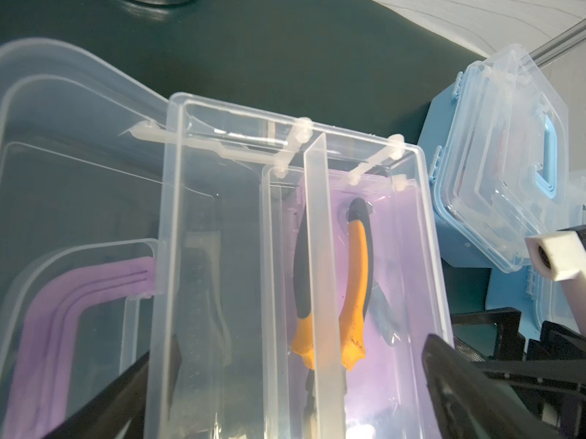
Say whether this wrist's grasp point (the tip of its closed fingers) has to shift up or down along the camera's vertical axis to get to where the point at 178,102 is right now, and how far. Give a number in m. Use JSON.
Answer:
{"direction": "up", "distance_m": 0.088}

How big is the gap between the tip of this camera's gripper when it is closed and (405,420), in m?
0.074

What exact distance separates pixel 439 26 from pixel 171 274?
63.0cm

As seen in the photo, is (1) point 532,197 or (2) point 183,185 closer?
(2) point 183,185

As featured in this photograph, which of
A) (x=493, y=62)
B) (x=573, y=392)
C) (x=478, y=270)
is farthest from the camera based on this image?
(x=478, y=270)

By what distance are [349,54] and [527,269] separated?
1.236 feet

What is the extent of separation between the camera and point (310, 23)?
1.092 feet

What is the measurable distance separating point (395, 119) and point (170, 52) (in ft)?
0.997

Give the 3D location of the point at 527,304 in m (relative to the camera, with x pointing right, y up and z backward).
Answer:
(0.314, -0.106, -0.317)

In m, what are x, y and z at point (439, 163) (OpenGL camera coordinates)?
(0.170, 0.061, -0.277)

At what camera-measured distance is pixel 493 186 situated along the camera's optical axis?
0.247 meters

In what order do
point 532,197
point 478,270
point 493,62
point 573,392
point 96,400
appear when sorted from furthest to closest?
point 478,270
point 493,62
point 532,197
point 573,392
point 96,400

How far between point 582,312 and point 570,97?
0.578 meters

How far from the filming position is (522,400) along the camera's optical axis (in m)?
0.180

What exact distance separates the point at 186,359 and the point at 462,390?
105 mm

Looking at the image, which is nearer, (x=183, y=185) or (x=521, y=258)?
(x=183, y=185)

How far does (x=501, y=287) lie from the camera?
1.147ft

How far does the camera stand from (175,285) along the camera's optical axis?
0.071 metres

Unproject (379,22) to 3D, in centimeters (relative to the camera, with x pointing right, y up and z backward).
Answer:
(14.6, 30.9, -39.8)

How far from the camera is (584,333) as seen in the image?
17.7 centimetres

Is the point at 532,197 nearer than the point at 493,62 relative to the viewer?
Yes

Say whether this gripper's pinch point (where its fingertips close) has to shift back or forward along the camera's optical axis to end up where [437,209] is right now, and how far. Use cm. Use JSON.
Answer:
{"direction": "forward", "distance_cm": 16.7}

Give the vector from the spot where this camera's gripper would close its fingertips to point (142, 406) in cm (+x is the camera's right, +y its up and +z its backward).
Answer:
(-4.9, -0.4, 2.0)

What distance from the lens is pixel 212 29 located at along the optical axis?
10.62 inches

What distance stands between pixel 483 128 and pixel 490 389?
0.985 feet

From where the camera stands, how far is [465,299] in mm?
353

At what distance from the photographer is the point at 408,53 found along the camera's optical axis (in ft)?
1.365
